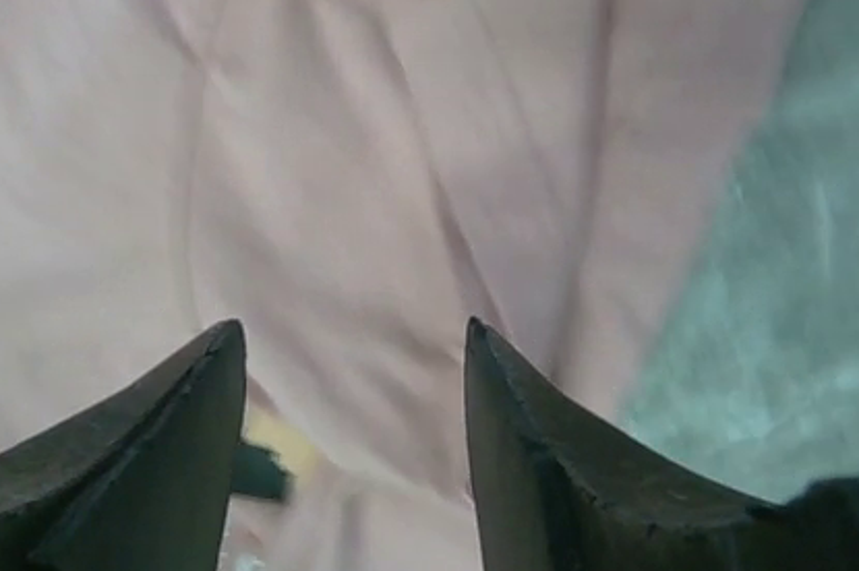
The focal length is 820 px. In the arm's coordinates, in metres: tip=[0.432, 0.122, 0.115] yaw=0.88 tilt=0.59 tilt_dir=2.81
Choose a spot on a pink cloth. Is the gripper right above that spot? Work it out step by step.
Pink cloth: pixel (348, 50)
Spot straight below the gripper: (446, 196)
Offset right in the picture ≈ -0.029 m
Offset up in the picture ≈ 0.042 m
Picture right, in the arm's axes = (cos(yaw), sin(yaw)) = (cos(0.88), sin(0.88)) = (0.637, 0.771)
Picture up, in the arm's axes = (-sin(yaw), cos(yaw)) = (-0.771, 0.637)
Move = offset right · picture right + offset up · picture up = -0.029 · (0.637, 0.771) + 0.042 · (-0.771, 0.637) = (-0.051, 0.004) m
Goal = tip + move = (0.432, 0.122) + (-0.051, 0.004) = (0.381, 0.126) m
Distance to move = √((-0.051)² + 0.004²) = 0.051 m
Lined up (within 0.02 m)? 0.051 ≥ 0.02, so no
